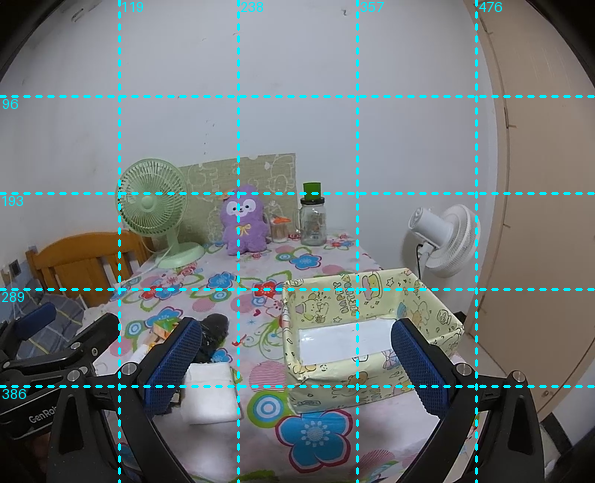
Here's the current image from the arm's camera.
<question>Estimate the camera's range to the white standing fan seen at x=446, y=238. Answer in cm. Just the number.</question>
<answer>69</answer>
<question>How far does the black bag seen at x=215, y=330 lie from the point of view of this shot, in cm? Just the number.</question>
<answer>33</answer>
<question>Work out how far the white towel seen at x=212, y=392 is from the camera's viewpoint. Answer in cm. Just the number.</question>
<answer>23</answer>
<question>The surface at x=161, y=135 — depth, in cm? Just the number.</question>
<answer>62</answer>
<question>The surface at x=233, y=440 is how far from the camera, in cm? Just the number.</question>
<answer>19</answer>
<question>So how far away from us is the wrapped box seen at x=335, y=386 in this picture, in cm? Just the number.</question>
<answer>19</answer>
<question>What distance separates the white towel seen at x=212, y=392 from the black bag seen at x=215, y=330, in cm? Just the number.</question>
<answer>12</answer>
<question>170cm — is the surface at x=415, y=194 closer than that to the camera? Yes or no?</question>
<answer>Yes</answer>
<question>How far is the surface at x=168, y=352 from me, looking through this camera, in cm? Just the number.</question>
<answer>7</answer>
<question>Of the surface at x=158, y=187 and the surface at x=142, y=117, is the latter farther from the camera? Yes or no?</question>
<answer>Yes</answer>
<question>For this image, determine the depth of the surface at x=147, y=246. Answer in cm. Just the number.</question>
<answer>72</answer>
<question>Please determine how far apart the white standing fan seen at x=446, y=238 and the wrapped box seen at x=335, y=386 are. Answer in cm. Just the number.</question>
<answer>74</answer>
